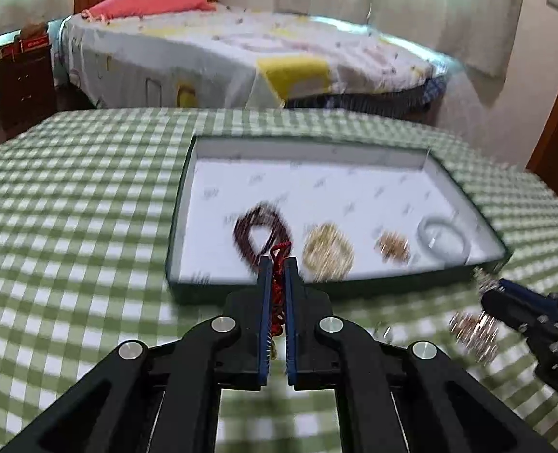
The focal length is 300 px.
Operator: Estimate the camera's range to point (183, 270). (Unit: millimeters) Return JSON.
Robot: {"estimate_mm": 233}
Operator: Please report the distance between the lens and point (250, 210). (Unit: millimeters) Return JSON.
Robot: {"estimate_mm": 279}
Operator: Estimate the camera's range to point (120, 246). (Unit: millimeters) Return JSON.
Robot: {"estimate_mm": 241}
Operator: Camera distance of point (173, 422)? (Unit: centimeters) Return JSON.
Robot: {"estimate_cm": 5.0}
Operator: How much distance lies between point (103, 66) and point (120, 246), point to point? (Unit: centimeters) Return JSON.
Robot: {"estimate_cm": 113.5}
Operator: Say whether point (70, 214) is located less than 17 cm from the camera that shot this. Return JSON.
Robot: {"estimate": false}
